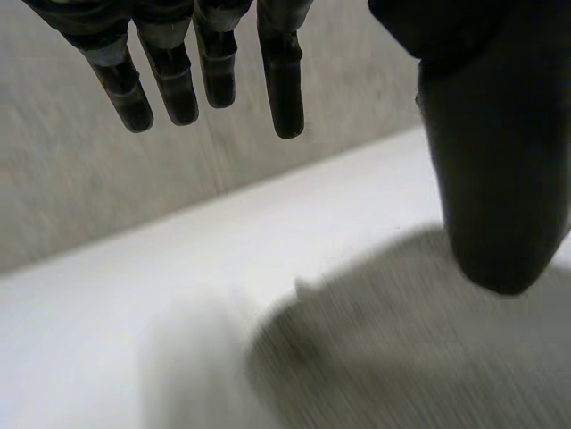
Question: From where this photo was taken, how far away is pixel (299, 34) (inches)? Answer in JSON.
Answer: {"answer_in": 26.5}

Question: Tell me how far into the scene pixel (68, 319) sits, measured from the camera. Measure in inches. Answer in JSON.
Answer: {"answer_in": 15.8}

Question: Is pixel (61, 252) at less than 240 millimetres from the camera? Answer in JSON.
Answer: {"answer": false}

